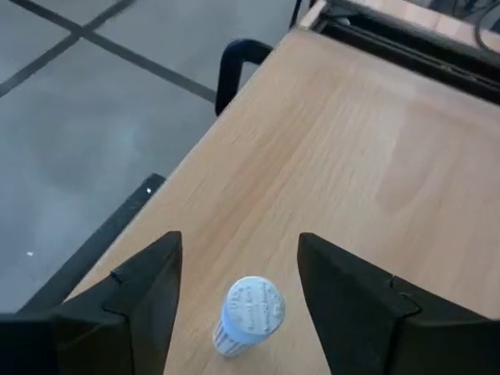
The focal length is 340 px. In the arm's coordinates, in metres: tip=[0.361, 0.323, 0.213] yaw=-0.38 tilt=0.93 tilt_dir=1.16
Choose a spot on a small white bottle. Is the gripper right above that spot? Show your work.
Small white bottle: pixel (247, 311)
Where the gripper would land: (230, 307)
Offset right in the image ≈ 0.000 m
Offset up in the image ≈ -0.018 m
Image right, in the arm's axes = (cos(yaw), sin(yaw)) = (cos(-0.38), sin(-0.38)) = (0.929, -0.371)
Image up, in the arm's axes = (-sin(yaw), cos(yaw)) = (0.371, 0.929)
Move = offset right · image right + offset up · image up = 0.000 · (0.929, -0.371) + (-0.018) · (0.371, 0.929) = (-0.007, -0.017) m
Goal = tip + move = (0.361, 0.323) + (-0.007, -0.017) = (0.354, 0.306) m
Length of the move = √((-0.007)² + (-0.017)²) = 0.018 m
Lined up (within 0.02 m)? 0.018 < 0.02, so yes
